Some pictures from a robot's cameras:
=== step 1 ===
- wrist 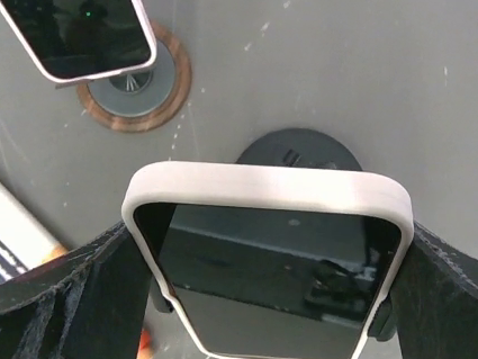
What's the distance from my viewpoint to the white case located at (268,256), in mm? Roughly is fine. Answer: Close to 128 millimetres.
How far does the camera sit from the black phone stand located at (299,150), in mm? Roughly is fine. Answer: Roughly 346 millimetres from the viewpoint.
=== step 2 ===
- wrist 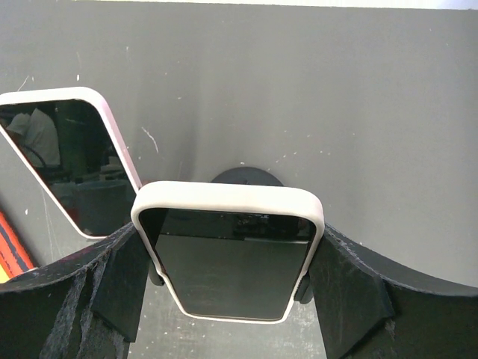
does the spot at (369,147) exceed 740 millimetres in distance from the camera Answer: nope
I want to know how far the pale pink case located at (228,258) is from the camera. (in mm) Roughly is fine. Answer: Around 135 millimetres.
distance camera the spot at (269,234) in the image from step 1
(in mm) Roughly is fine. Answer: Roughly 118 millimetres from the viewpoint.
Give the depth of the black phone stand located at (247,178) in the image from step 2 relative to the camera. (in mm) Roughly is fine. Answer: The depth is 353 millimetres.
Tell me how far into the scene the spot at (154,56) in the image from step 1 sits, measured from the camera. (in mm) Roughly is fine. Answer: It's 290 millimetres away.
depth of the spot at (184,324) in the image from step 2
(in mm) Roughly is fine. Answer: Maybe 339 millimetres.
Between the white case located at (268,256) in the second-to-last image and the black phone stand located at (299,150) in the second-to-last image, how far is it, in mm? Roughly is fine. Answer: Around 225 millimetres, point to point.
